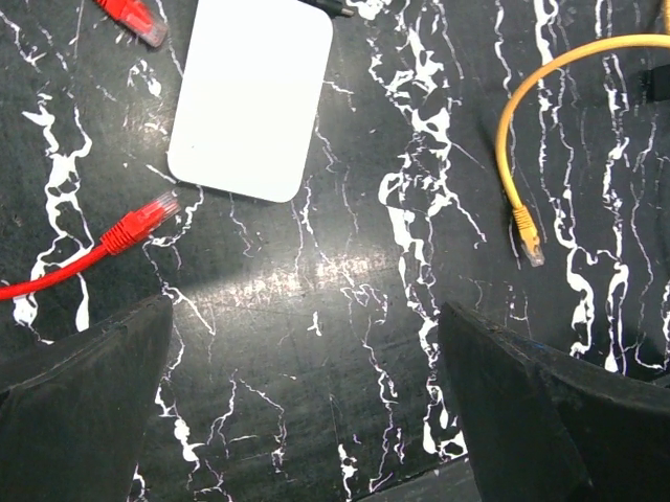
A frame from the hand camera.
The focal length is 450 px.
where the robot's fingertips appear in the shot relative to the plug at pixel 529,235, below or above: below
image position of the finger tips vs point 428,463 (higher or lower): higher
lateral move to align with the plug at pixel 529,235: 15.4 centimeters right
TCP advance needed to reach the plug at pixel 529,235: 12.8 centimeters
